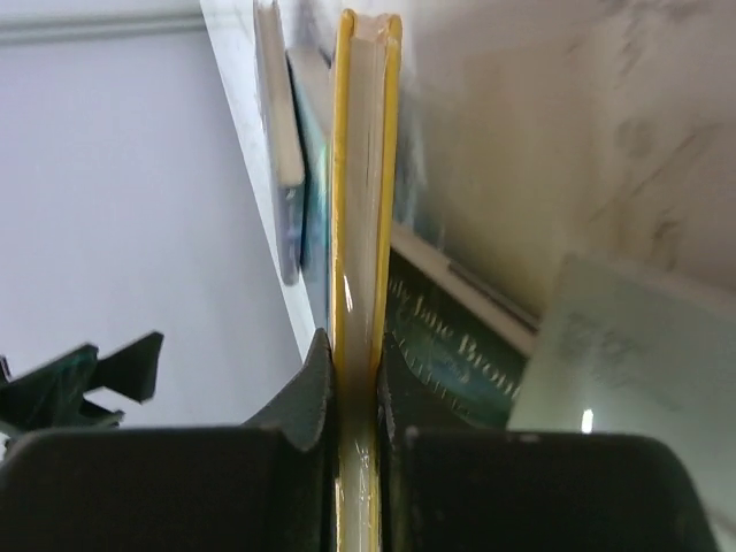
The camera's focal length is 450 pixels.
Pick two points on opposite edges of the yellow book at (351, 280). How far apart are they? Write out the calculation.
True size ≈ 1.4 cm
Edge pixels: (330, 279), (386, 282)
Size in pixels = √((386 − 330)² + (282 − 279)²) = 56 px
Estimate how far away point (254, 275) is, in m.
0.829
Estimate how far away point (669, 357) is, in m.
0.110
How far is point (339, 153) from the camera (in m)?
0.103
